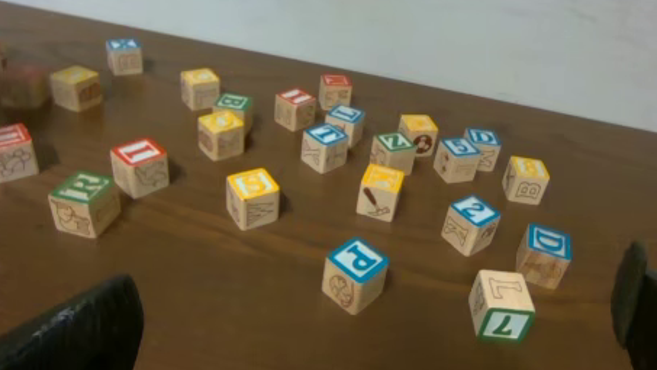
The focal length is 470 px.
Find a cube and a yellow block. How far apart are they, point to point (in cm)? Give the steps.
Cube: at (502, 311), depth ≈ 28.4 cm
Yellow block: at (254, 183), depth ≈ 34.5 cm
Difference across the image ≈ 18.0 cm
Depth difference = 34.5 − 28.4 = 6.1 cm
Distance = √(difference across the image² + depth difference²) = √(18.0² + 6.1²) = 19.0 cm
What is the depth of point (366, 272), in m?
0.29
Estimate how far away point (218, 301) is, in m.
0.29
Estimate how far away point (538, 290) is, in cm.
34.3
